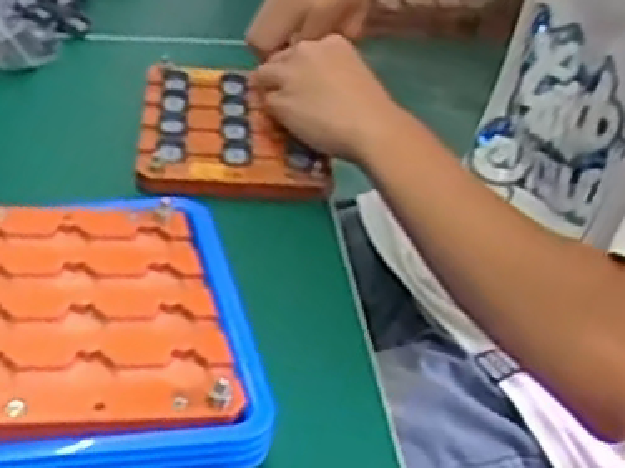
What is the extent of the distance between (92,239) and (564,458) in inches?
15.54

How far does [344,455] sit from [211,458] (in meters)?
0.28

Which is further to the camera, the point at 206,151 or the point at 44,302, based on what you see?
the point at 206,151

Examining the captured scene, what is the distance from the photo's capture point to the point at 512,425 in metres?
0.77

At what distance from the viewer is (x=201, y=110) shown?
863 mm

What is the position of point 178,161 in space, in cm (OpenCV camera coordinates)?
(-10.2, -5.5, 78.4)

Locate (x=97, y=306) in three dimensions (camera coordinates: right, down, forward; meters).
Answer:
(-0.120, 0.040, 0.569)

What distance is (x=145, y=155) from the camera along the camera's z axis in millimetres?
795

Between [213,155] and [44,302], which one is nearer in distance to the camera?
[44,302]

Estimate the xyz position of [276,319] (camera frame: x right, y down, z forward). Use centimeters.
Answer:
(-2.7, 6.5, 78.6)

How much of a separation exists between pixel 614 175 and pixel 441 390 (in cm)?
19.9

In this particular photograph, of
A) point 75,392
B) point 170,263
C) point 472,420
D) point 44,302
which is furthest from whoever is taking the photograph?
point 472,420

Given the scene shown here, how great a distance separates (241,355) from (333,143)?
242 millimetres

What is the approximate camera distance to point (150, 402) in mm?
509

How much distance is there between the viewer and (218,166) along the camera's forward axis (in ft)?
2.56

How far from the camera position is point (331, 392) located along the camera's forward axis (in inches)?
31.01

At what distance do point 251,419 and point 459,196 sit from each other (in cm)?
21.7

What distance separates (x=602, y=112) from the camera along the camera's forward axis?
75.6 centimetres

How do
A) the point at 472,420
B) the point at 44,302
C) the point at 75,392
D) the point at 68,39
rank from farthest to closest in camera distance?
the point at 68,39 → the point at 472,420 → the point at 44,302 → the point at 75,392

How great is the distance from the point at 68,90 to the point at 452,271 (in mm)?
502

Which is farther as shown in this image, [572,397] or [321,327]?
[321,327]

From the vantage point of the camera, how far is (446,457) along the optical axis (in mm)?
755

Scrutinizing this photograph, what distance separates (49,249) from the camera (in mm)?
605
